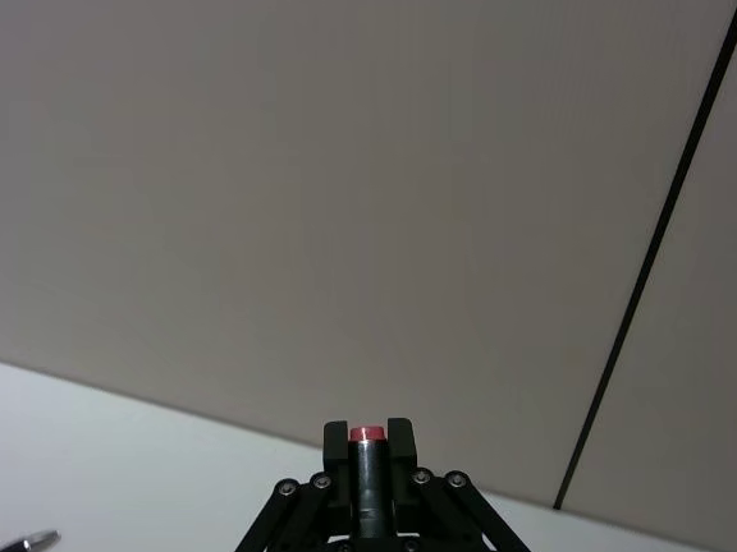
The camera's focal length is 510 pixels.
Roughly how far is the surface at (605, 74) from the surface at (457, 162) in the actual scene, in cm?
approximately 6.7 cm
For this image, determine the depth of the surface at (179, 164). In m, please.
approximately 0.277 m
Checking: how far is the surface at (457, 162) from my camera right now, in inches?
approximately 9.0 in
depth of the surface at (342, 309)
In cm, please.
approximately 29.9 cm
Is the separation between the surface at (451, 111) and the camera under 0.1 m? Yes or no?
no
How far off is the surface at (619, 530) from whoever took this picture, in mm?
approximately 330 mm
